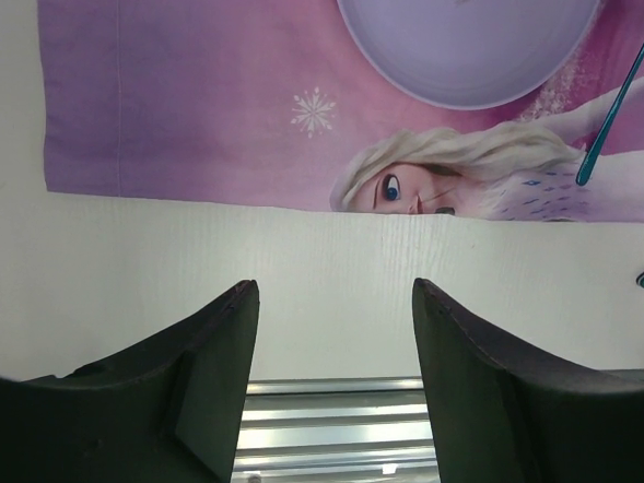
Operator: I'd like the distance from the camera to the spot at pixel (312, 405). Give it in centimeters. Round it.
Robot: about 38 cm
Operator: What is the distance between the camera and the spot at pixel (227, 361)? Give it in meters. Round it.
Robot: about 0.11 m
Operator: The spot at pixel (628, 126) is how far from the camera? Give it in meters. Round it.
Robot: about 0.35 m
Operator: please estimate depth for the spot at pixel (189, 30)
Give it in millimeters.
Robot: about 286 mm
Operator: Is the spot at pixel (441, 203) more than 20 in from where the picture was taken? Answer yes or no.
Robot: no
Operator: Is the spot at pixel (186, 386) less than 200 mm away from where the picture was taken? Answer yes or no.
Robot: yes
